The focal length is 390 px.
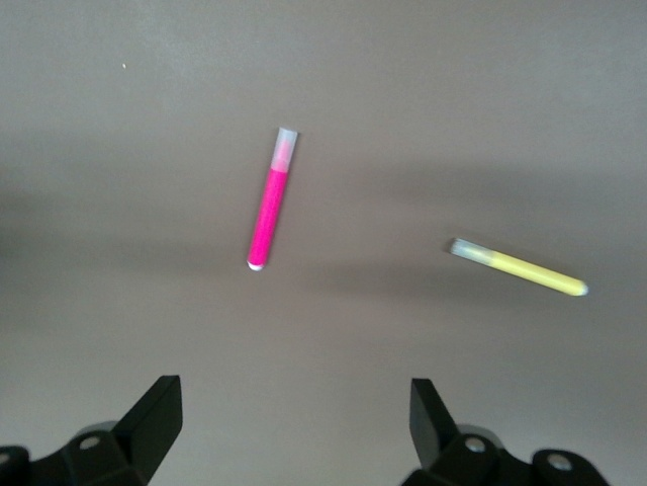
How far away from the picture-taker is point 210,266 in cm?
38.3

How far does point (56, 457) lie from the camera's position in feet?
0.342

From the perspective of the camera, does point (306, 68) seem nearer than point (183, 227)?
Yes

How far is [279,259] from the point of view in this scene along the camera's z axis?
378 mm

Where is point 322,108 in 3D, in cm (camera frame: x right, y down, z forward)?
(-0.3, -11.5, 33.0)

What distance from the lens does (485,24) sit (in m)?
0.305

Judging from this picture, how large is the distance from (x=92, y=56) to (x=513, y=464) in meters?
0.393

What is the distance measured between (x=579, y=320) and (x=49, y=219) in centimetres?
53.0

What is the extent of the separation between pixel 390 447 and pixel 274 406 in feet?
0.472

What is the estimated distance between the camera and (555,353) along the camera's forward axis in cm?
40.2

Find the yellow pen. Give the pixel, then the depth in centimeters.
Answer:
(520,269), 36.3 centimeters

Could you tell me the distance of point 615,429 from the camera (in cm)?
43.1

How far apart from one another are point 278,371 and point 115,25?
35.2cm

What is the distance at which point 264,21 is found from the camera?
0.310 metres

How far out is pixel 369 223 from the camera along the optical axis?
0.362m

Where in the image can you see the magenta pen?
(272, 203)

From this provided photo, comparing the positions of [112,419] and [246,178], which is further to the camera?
[112,419]

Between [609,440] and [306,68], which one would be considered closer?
[306,68]

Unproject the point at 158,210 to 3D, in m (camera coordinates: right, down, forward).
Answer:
(-0.158, -0.032, 0.366)
